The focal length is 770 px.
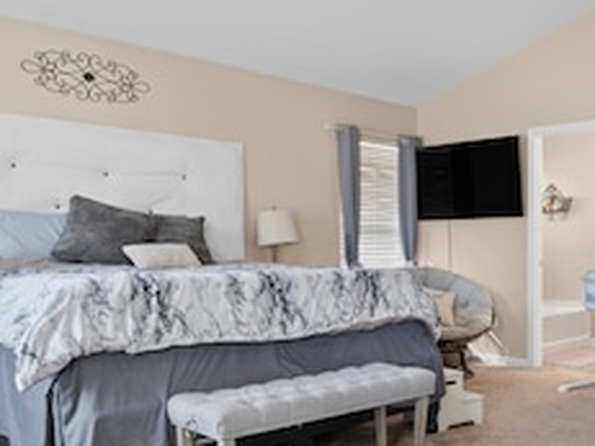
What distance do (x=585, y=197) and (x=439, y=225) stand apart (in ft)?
6.93

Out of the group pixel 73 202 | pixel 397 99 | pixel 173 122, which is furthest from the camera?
pixel 397 99

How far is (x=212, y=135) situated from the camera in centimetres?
594

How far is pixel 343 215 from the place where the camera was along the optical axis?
657cm

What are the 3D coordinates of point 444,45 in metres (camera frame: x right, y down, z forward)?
(1.20, -1.44, 6.14)

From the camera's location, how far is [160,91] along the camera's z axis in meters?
5.73

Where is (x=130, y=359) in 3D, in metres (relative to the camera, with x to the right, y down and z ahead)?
(-0.62, 0.54, 3.21)

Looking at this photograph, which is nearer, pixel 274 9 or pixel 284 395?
pixel 284 395

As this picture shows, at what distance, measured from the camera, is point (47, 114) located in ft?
17.3

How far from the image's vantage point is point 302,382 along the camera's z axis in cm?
344

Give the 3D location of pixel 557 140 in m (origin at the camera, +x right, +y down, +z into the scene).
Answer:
(2.87, -0.92, 8.09)

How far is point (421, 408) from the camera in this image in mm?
3518

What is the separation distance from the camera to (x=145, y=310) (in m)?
3.24

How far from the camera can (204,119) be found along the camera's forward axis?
5916mm

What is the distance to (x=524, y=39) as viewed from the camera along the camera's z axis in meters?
6.18

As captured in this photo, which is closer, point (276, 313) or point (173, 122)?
point (276, 313)

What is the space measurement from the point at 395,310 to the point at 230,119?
2.53 m

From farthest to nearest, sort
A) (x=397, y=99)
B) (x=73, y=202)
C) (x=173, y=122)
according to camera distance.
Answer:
(x=397, y=99) > (x=173, y=122) > (x=73, y=202)

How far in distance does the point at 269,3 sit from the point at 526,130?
2.41 meters

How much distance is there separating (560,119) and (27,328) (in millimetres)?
4440

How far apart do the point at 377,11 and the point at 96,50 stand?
6.16 ft

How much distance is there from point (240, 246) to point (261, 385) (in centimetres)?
258

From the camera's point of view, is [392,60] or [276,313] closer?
[276,313]
